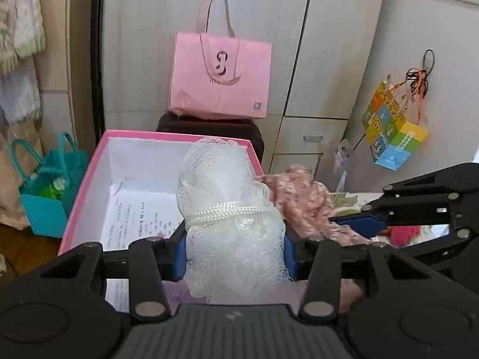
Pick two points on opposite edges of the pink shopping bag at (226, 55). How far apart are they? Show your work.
Physical span ~ 30.9 cm
Edge pixels: (174, 51), (271, 60)
Span in the image = sqrt((271 - 174)**2 + (60 - 51)**2) = 97 px
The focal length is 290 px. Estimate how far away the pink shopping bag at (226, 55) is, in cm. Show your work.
Depth = focal length * physical span / span in the image = 290 * 30.9 / 97 = 92.4 cm
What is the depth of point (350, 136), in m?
1.251
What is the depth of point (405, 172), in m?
0.876
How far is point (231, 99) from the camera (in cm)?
89.2
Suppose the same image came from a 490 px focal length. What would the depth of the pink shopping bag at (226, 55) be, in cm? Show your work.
Depth = focal length * physical span / span in the image = 490 * 30.9 / 97 = 156.1 cm
